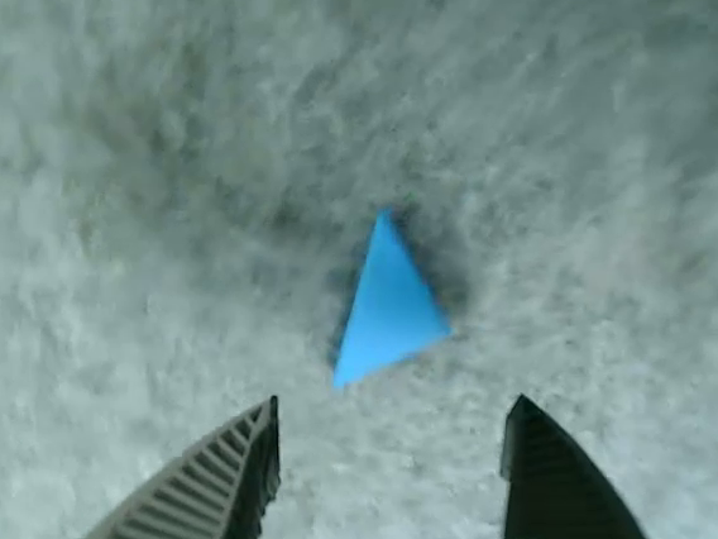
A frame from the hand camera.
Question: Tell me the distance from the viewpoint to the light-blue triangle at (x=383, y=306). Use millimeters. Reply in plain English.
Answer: The light-blue triangle at (x=383, y=306) appears at a camera distance of 141 mm.

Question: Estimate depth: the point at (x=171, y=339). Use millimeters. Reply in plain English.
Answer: The camera sees the point at (x=171, y=339) at a depth of 155 mm.

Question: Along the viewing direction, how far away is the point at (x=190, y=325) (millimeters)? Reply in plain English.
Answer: The photo places the point at (x=190, y=325) at a depth of 154 mm.

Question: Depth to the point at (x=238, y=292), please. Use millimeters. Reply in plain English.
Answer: From the viewpoint of this photo, the point at (x=238, y=292) is 150 mm away.

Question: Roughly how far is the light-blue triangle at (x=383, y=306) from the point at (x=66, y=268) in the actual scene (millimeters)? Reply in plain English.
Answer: The direct distance between the light-blue triangle at (x=383, y=306) and the point at (x=66, y=268) works out to 84 mm.

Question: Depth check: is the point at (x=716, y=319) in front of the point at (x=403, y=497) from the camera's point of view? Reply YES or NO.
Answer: YES

